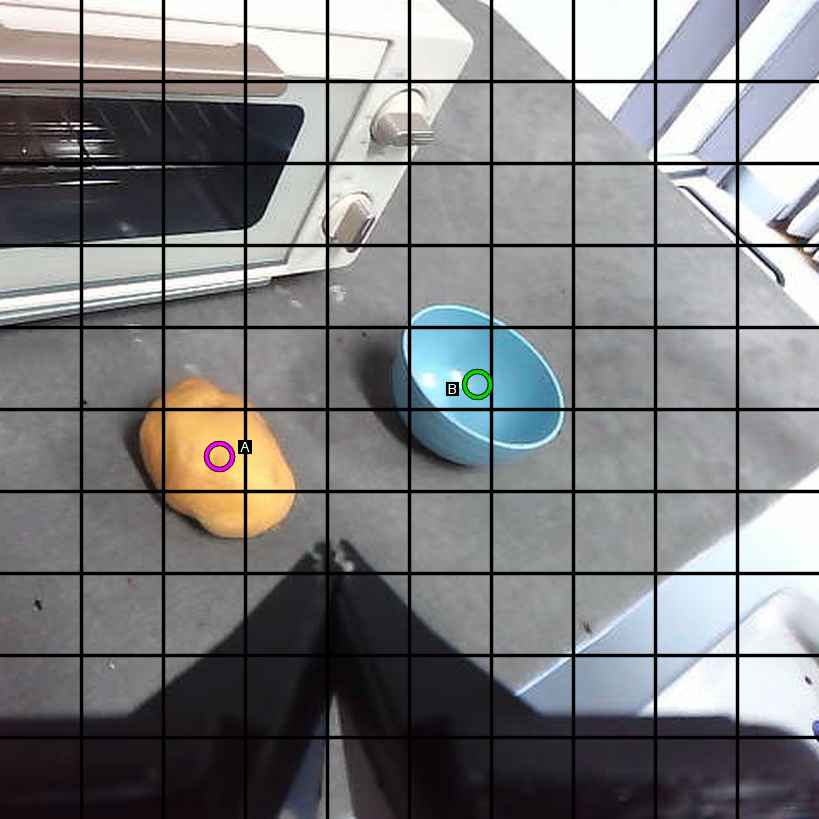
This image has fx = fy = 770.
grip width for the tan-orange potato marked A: 0.07 m
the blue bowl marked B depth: 0.56 m
